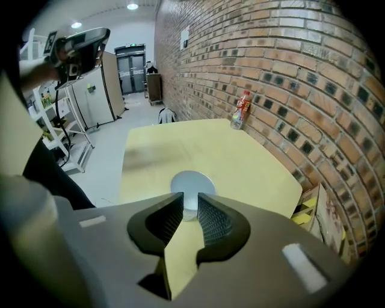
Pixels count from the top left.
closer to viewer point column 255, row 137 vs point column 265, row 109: Point column 265, row 109.
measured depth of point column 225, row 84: 50 cm.
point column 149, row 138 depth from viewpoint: 34 cm.
